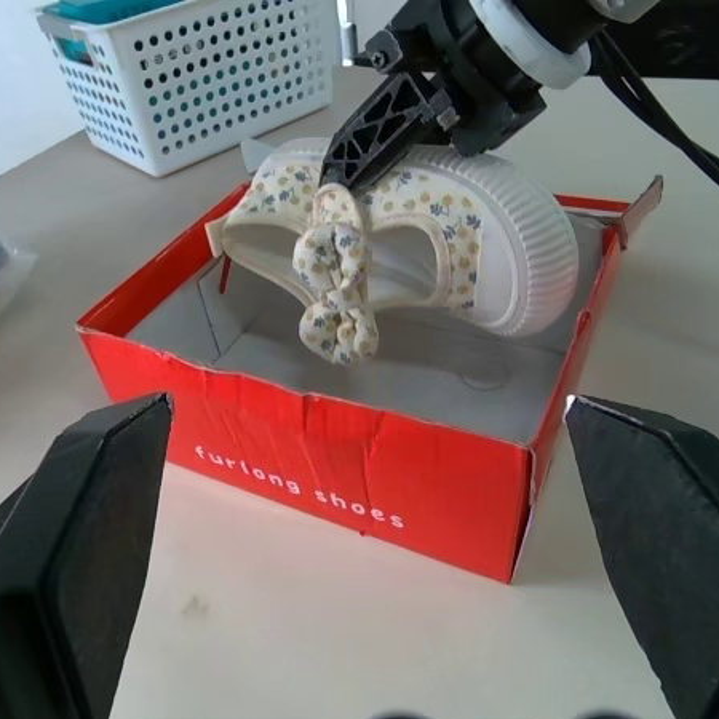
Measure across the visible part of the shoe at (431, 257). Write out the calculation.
Actual size ≈ 16.4 cm
Edges: (212, 243), (577, 267)
Size in pixels = √((577 - 212)² + (267 - 243)²) = 366 px
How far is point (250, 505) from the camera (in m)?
0.279
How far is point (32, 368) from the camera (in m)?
0.369
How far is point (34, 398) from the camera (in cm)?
34.8
